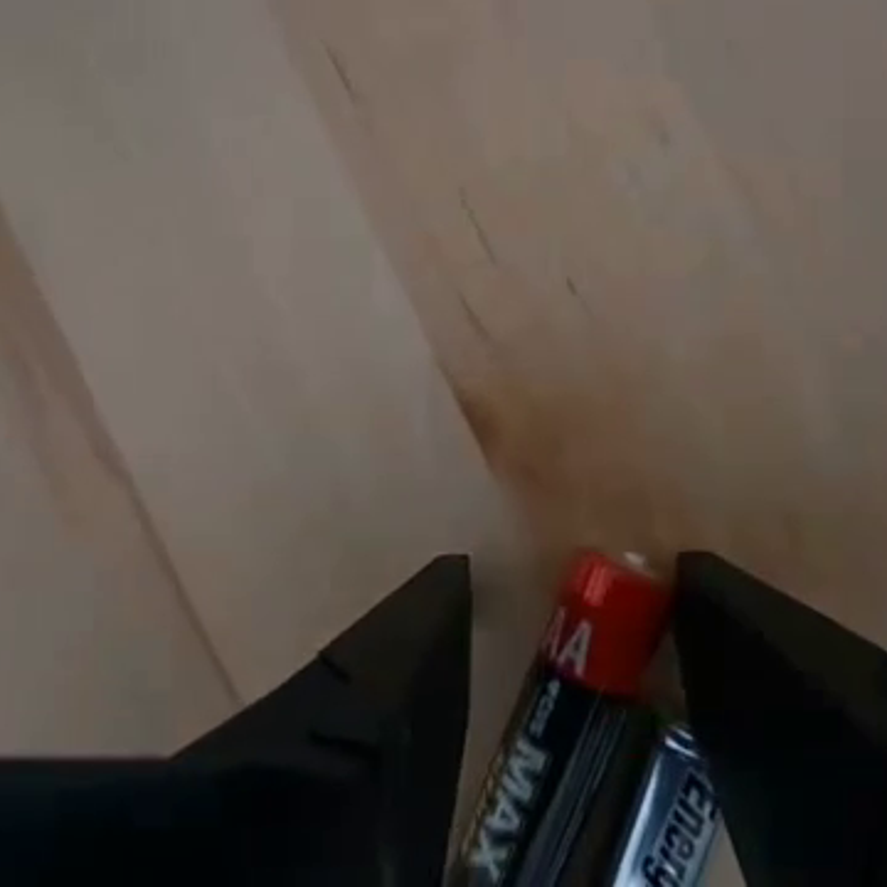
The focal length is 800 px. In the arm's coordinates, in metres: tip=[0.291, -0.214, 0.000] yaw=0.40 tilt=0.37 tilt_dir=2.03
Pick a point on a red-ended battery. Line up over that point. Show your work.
Red-ended battery: pixel (577, 715)
Spot straight below the gripper: (566, 589)
Gap right in the image: about 0.000 m
Gap up in the image: about -0.012 m
Image right, in the arm's axes = (cos(yaw), sin(yaw)) = (cos(0.40), sin(0.40)) = (0.921, 0.389)
Image up, in the arm's axes = (-sin(yaw), cos(yaw)) = (-0.389, 0.921)
Move = gap right * image right + gap up * image up = 0.000 * (0.921, 0.389) + (-0.012) * (-0.389, 0.921) = (0.005, -0.011) m
Goal = tip + move = (0.291, -0.214) + (0.005, -0.011) = (0.296, -0.225) m
Length of the move = sqrt(0.005^2 + (-0.011)^2) = 0.012 m
Already lined up (within 0.02 m)? 0.012 < 0.02, so yes
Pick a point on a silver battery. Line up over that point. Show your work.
Silver battery: pixel (671, 829)
Spot straight below the gripper: (566, 589)
Gap right in the image: about 0.012 m
Gap up in the image: about -0.027 m
Image right, in the arm's axes = (cos(yaw), sin(yaw)) = (cos(0.40), sin(0.40)) = (0.921, 0.389)
Image up, in the arm's axes = (-sin(yaw), cos(yaw)) = (-0.389, 0.921)
Move = gap right * image right + gap up * image up = 0.012 * (0.921, 0.389) + (-0.027) * (-0.389, 0.921) = (0.022, -0.020) m
Goal = tip + move = (0.291, -0.214) + (0.022, -0.020) = (0.313, -0.234) m
Length of the move = sqrt(0.022^2 + (-0.020)^2) = 0.030 m
Already lined up (within 0.02 m)? 0.030 >= 0.02, so no
